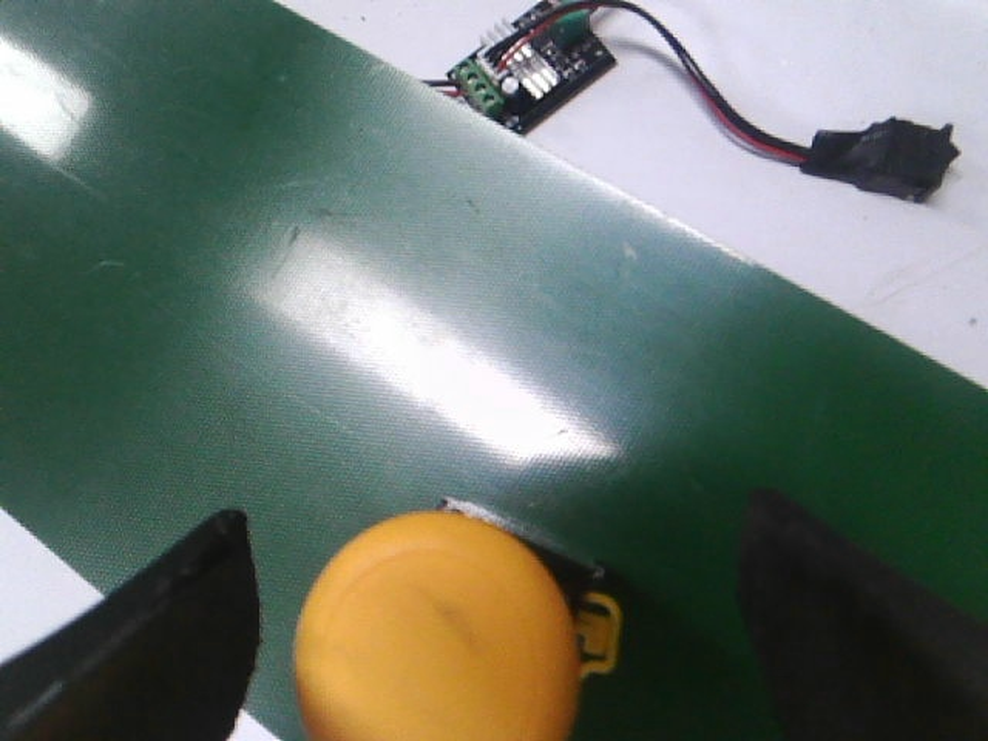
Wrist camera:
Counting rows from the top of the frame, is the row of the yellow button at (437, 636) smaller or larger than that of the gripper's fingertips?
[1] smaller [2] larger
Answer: [2] larger
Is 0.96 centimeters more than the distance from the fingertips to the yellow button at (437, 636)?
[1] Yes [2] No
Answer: [2] No
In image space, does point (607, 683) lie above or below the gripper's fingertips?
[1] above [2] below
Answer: [2] below
